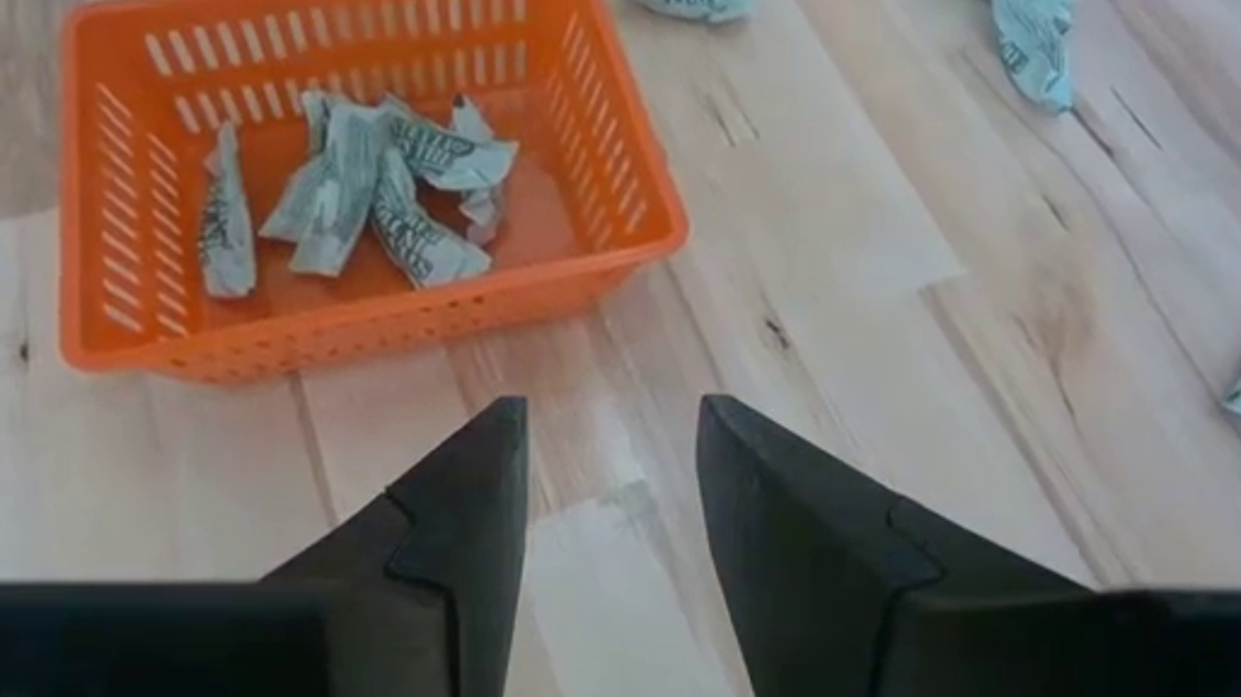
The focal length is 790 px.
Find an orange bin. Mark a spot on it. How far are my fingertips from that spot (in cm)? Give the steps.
Where the fingertips would meet: at (614, 424), depth ≈ 10.9 cm
Orange bin: at (480, 20), depth ≈ 25.5 cm
Ahead = object depth - fingertip depth = 25.5 - 10.9 = 14.6 cm
Right of the fingertips ≈ -2.9 cm
Down from the fingertips ≈ -10.6 cm
Straight-line distance = √(ahead² + right² + down²) = √(14.6² + (-2.9)² + (-10.6)²) = 18.3 cm
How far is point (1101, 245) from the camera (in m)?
0.27
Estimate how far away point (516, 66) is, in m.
0.27
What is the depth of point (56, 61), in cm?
28.2
